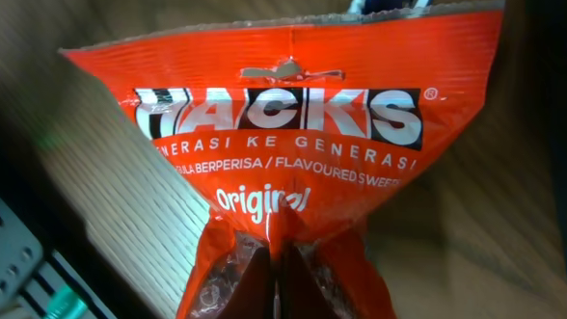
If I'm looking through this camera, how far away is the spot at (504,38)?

around 16 centimeters

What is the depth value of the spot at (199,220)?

around 21 centimeters

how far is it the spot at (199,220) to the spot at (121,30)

around 14 centimeters

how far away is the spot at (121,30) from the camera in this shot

around 21 centimeters

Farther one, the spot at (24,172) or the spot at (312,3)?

the spot at (24,172)

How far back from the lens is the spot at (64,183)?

around 23 centimeters

